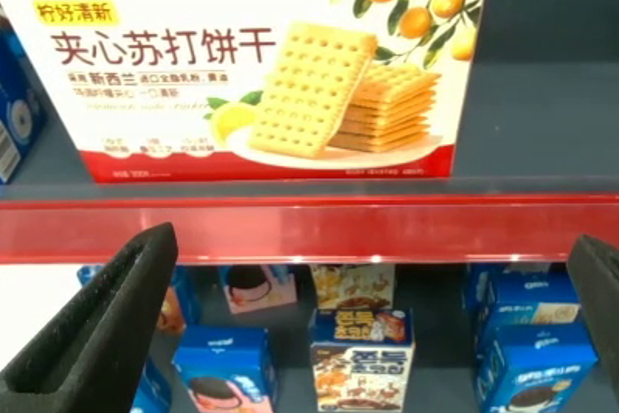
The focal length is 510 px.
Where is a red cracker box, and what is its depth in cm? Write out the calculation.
Pixel: (213, 83)
Endpoints: (45, 86), (466, 86)
Size in pixels = 466 - 45 = 421 px
Real size ≈ 20.2 cm
Distance from the camera = focal length × real size / size in pixels = 510 × 20.2 / 421 = 24.5 cm
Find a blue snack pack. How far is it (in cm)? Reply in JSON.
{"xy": [540, 356], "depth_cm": 53.6}
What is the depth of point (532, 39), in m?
0.378
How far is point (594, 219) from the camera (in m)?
0.291
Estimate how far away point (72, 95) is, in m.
0.247
